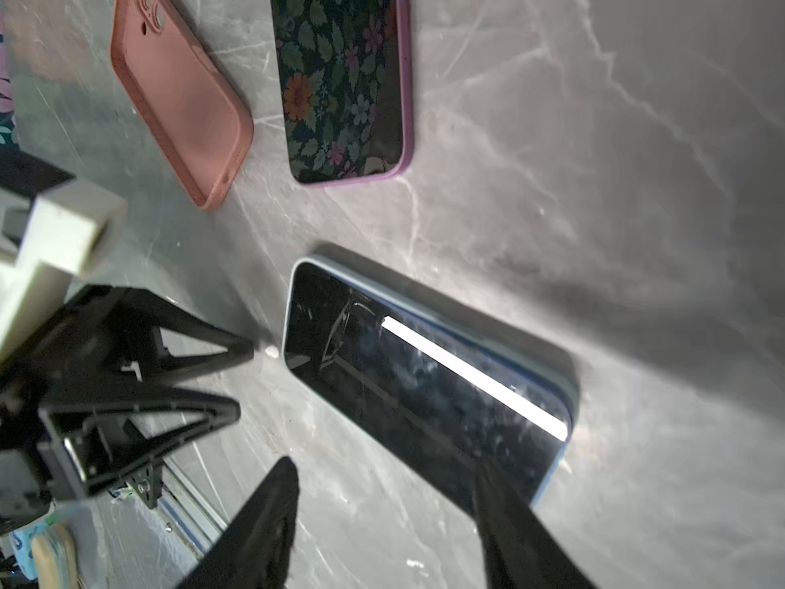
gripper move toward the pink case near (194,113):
left 12.1 centimeters, up 8.5 centimeters, forward 18.5 centimeters
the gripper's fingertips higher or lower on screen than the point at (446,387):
lower
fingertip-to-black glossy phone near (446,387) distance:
6.3 centimeters
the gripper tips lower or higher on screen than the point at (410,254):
lower
